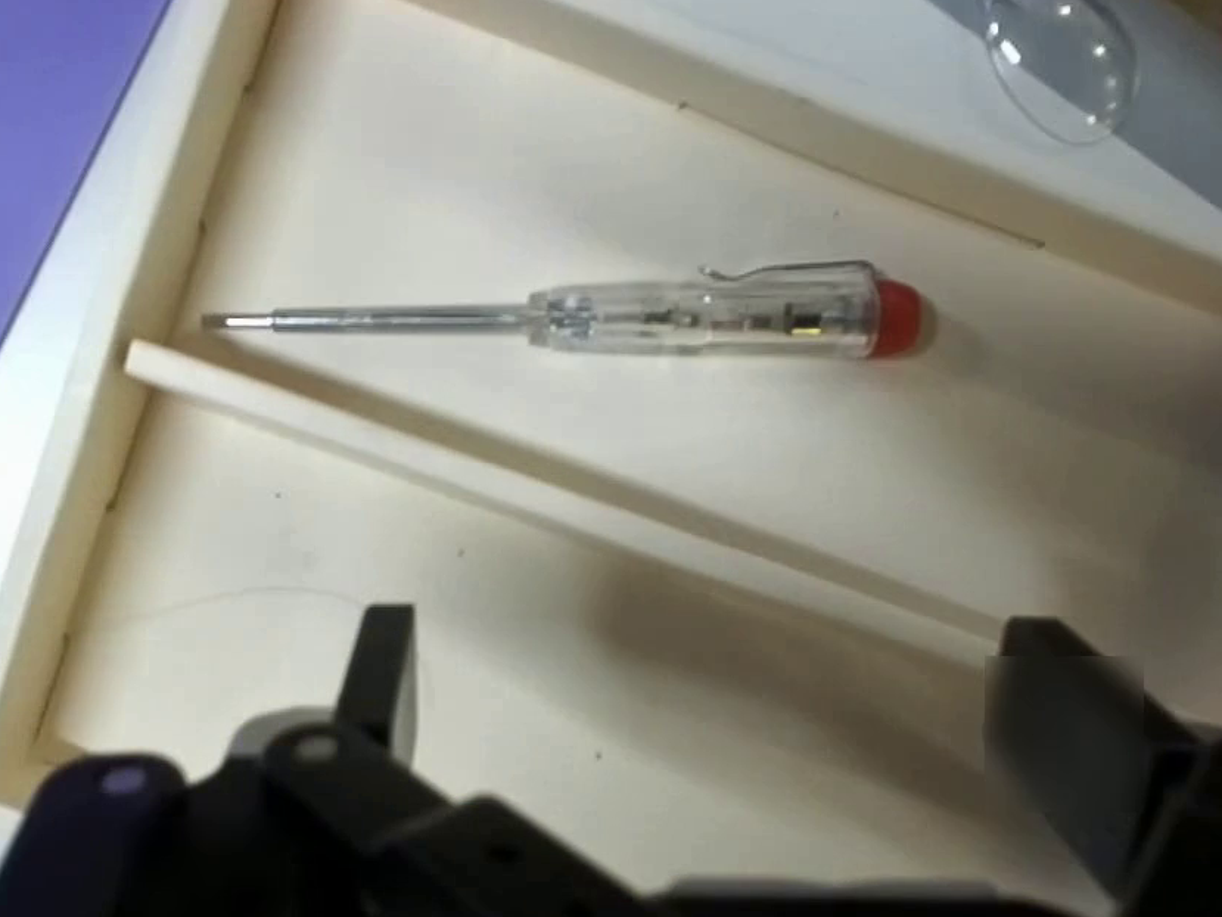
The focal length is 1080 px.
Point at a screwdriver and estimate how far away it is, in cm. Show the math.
Pixel: (709, 317)
Edge pixels: (273, 309), (923, 309)
Apparent size = 923 - 273 = 650 px
True size ≈ 13.0 cm
Depth = focal length × true size / apparent size = 1080 × 13.0 / 650 = 21.6 cm
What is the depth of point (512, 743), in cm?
23.0
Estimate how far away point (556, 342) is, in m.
0.216
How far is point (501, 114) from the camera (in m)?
0.216
